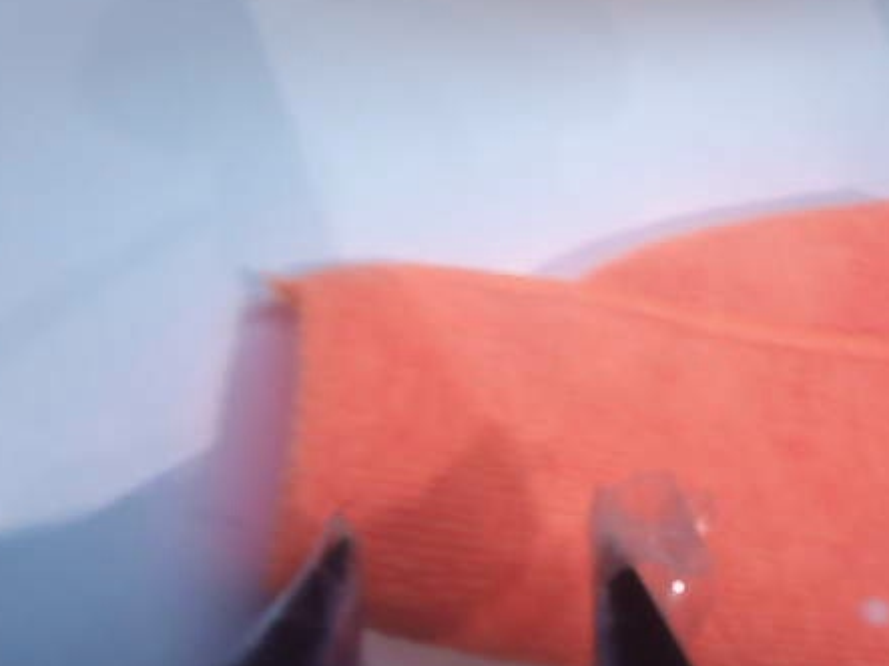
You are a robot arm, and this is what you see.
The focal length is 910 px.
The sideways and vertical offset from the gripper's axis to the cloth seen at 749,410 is 4.1 cm right and 3.0 cm down.
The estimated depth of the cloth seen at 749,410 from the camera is 16.2 cm.
